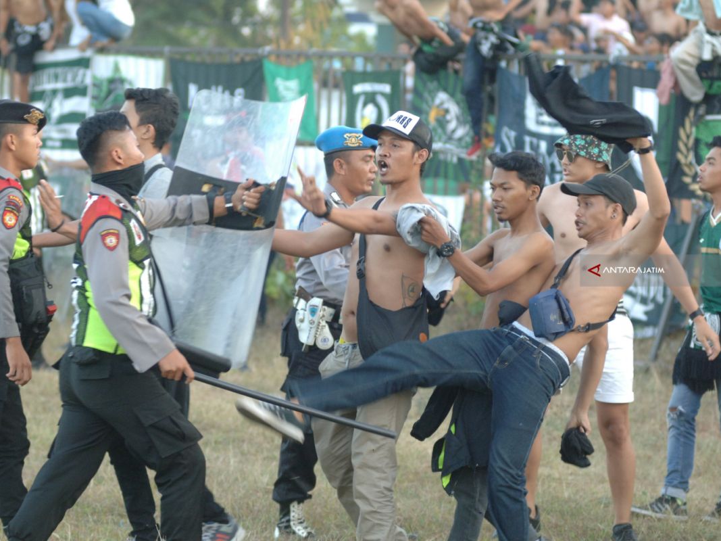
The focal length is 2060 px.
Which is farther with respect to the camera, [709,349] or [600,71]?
[600,71]

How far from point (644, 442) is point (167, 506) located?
713 centimetres

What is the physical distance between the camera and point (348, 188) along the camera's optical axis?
36.7ft

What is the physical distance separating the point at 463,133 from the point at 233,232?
11.3 metres

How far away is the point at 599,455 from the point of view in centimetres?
1473

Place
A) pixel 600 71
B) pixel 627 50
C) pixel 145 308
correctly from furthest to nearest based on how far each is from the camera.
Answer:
pixel 627 50, pixel 600 71, pixel 145 308

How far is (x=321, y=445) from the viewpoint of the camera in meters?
10.1

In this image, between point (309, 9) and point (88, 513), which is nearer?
point (88, 513)

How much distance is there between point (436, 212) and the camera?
29.6 feet

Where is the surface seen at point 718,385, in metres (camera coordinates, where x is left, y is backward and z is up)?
(-2.07, -11.88, -0.67)

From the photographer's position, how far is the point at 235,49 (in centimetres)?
2252

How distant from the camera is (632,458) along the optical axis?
11.0 meters

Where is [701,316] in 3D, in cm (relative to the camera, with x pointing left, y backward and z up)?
(-187, -1130, -25)

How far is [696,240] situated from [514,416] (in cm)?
924

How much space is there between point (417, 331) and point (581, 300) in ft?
2.49

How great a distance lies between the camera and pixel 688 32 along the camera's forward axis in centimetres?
2138

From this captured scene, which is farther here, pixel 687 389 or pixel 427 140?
pixel 687 389

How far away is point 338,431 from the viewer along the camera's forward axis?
9984 mm

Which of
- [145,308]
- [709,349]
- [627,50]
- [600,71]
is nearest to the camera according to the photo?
[145,308]

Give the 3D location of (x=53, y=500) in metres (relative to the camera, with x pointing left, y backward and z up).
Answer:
(1.28, -8.56, -0.96)

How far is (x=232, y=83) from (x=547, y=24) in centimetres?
528

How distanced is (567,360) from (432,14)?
95.3ft

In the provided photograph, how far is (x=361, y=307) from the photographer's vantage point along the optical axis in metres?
9.33
